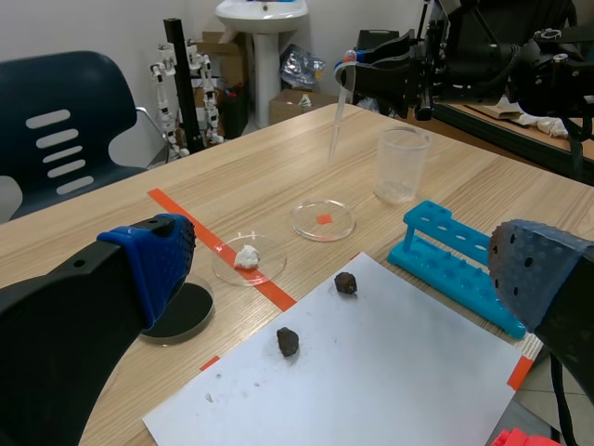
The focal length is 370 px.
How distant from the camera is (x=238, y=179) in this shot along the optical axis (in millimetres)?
604

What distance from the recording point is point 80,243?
469 mm

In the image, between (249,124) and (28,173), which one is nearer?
(28,173)

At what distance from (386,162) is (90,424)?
45.5 centimetres

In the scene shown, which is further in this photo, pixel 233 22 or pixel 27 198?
pixel 233 22

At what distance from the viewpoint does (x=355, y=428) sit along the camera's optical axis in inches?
11.75

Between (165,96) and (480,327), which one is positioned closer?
(480,327)

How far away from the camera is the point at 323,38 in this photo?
2159mm

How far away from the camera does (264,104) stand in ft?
7.01

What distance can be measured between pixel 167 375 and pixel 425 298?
279 mm

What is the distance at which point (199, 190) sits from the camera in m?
0.58

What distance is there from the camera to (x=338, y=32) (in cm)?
216.4

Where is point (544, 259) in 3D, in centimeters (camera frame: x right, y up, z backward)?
(5.9, -0.7, -8.7)

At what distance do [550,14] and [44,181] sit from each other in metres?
1.76

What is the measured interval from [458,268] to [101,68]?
3.356 ft

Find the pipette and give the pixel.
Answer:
(335, 121)

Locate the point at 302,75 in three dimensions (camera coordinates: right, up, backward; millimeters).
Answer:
(10, 917, -2165)

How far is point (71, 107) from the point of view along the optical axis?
959mm

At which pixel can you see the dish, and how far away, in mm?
(322,219), 522 mm
